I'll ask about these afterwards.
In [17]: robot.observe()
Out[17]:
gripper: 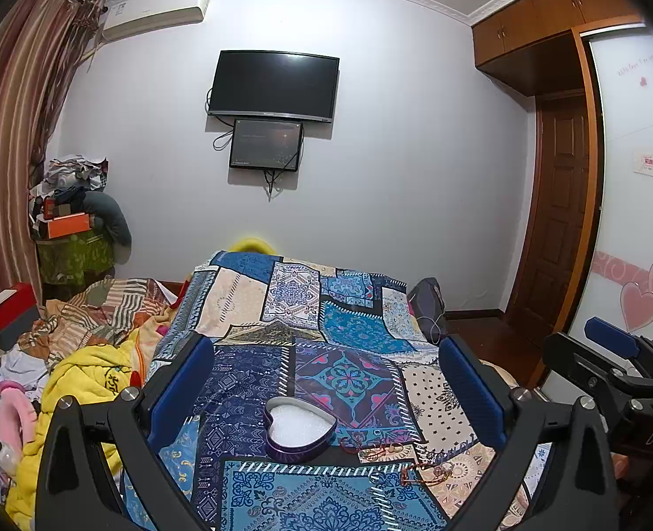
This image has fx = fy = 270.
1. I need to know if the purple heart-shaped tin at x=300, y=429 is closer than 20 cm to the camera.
No.
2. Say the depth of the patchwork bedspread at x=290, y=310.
79.9 cm.
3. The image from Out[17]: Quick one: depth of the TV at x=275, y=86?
130.3 cm.
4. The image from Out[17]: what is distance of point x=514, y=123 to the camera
163.0 cm.
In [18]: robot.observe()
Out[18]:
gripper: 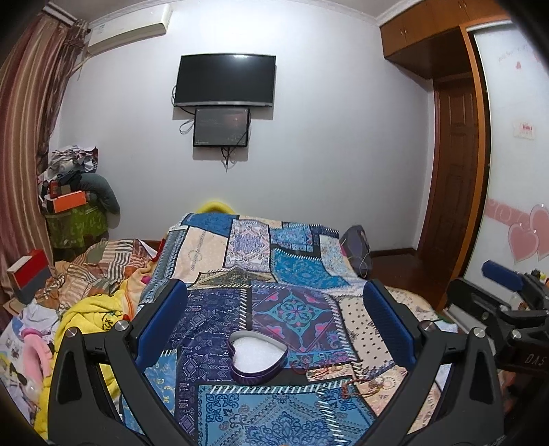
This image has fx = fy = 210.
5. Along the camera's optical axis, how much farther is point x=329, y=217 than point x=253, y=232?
89.4 cm.
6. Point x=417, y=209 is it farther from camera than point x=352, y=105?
Yes.
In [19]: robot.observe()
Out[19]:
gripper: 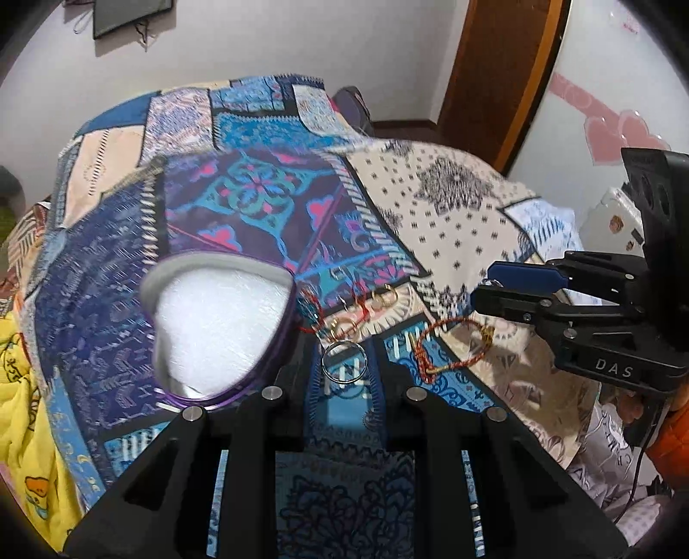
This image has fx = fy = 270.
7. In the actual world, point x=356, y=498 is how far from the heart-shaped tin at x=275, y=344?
9.3 cm.
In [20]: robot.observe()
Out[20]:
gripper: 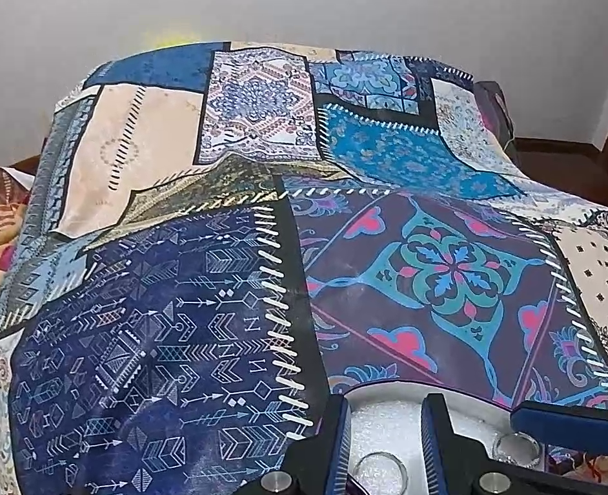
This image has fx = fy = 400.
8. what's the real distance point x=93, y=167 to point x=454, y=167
50.3 cm.
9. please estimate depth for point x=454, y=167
56.2 cm.
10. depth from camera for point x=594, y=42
139.2 cm.
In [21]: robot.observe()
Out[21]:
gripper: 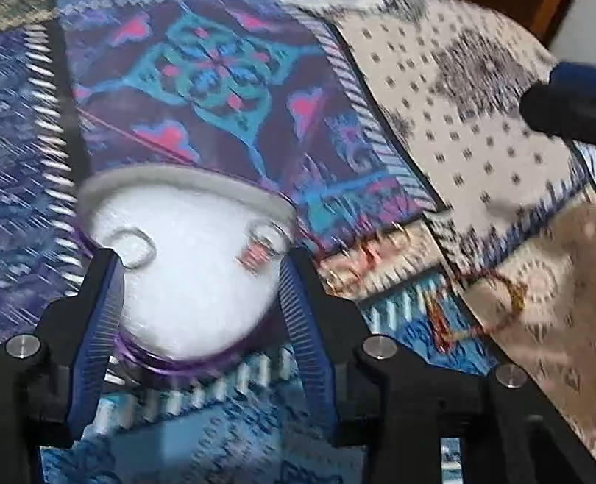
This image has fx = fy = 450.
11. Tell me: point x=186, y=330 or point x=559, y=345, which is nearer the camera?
Point x=186, y=330.
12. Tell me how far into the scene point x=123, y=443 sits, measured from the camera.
16.0 cm.
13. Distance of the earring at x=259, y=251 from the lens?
20.3 cm.
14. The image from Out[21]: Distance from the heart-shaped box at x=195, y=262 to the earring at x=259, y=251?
2.9 cm.
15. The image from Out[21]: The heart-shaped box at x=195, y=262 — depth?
19.4 cm.
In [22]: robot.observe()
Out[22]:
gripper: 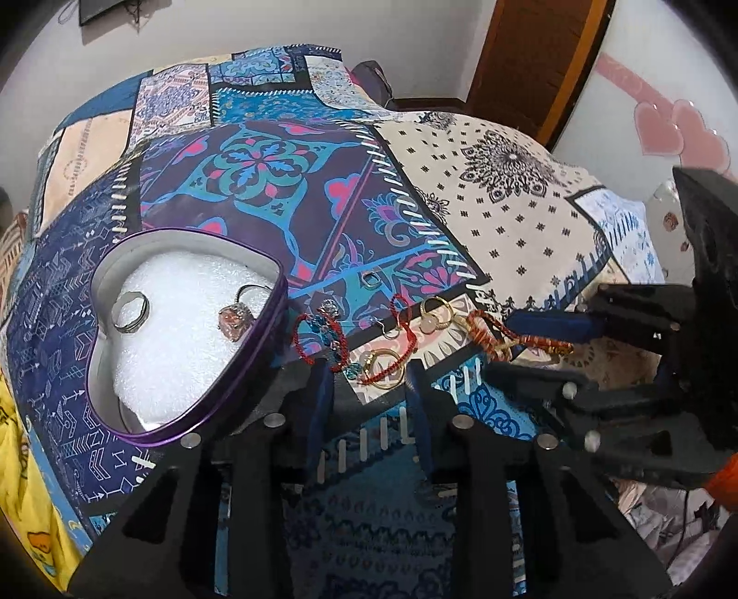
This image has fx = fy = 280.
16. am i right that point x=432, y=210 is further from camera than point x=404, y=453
Yes.
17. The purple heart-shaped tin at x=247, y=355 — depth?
9.9 cm.
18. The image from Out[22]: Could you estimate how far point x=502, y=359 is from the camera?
14.4 cm.
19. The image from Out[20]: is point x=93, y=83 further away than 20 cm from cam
Yes.
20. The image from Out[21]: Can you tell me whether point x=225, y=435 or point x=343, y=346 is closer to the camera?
Point x=343, y=346.
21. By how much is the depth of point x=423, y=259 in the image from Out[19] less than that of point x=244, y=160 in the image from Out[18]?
130.6 cm.
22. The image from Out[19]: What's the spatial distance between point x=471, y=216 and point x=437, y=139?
204.9 cm.
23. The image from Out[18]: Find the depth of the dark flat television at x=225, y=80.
126.7 cm.
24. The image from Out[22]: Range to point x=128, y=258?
10.7 cm.
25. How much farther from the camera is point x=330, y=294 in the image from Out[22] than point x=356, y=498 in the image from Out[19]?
5.3 cm.
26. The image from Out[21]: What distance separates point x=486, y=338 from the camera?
23.4 cm.
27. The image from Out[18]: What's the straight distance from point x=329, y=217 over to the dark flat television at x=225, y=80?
141.5 cm.
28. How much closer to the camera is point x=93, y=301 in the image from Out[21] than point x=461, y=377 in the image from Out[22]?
4.0 cm.
